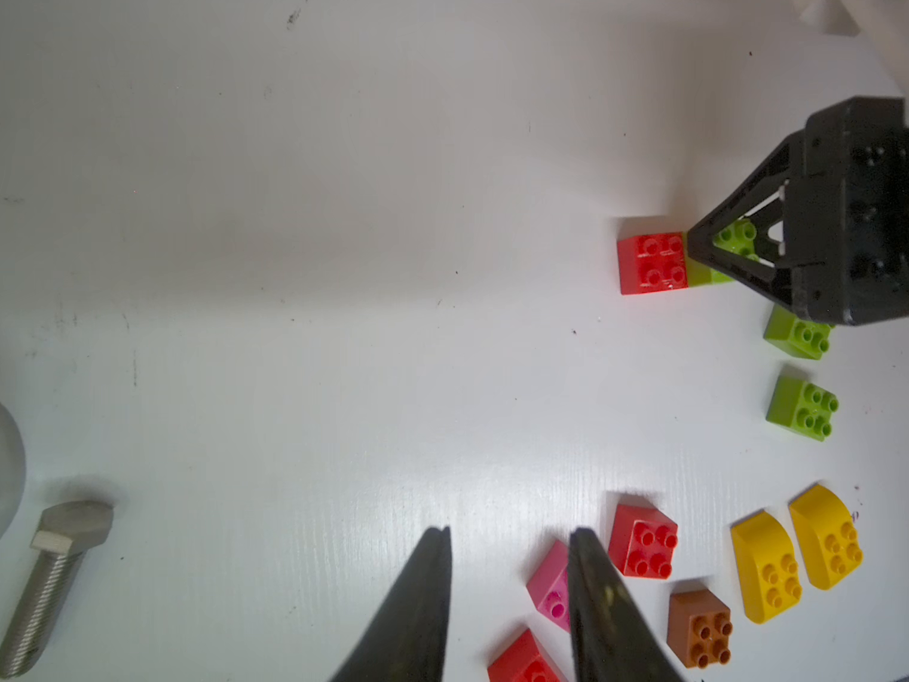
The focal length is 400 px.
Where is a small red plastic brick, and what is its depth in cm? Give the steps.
Location: (645, 534)
Edge pixels: (611, 536), (674, 549)
Span in the image = sqrt((674 - 611)**2 + (549 - 536)**2) = 64 px
True span ~ 3.6 cm
Depth = focal length * true span / span in the image = 400 * 3.6 / 64 = 22.5 cm
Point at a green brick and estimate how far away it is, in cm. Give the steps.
Location: (801, 409)
Edge pixels: (795, 431), (812, 384)
Span in the image = sqrt((812 - 795)**2 + (431 - 384)**2) = 50 px
True span ~ 3.2 cm
Depth = focal length * true span / span in the image = 400 * 3.2 / 50 = 25.6 cm
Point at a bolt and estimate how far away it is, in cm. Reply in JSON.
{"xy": [76, 523], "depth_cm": 16.5}
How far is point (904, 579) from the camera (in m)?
0.326
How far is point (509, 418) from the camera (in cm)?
23.1
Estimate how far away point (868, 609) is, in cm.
31.5
